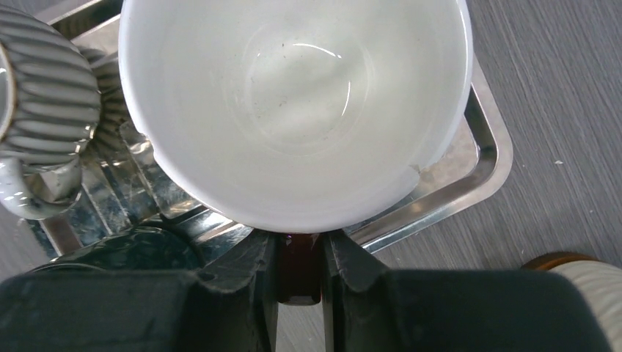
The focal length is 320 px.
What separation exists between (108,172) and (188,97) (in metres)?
0.163

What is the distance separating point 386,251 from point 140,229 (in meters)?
0.188

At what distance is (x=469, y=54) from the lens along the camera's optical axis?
0.324 ft

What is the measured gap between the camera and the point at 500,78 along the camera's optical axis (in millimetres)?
239

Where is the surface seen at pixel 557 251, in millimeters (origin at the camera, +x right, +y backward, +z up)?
(202, -254, -58)

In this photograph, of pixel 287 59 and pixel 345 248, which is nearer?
pixel 345 248

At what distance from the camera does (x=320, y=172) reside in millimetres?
124

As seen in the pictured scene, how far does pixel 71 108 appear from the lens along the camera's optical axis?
7.30 inches

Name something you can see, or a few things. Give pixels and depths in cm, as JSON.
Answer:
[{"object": "handle", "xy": [298, 268], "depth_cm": 11.4}]

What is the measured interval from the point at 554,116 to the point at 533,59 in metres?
0.047

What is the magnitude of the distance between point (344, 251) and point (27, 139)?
182mm

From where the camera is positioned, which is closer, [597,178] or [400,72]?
[400,72]

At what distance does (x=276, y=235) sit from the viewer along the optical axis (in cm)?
11.2

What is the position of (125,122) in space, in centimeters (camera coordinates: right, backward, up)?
(-13.5, -23.4, 4.3)

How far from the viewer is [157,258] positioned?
20.3 centimetres

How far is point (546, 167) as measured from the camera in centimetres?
24.7

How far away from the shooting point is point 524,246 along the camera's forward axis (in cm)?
25.3

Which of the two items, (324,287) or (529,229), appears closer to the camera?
(324,287)
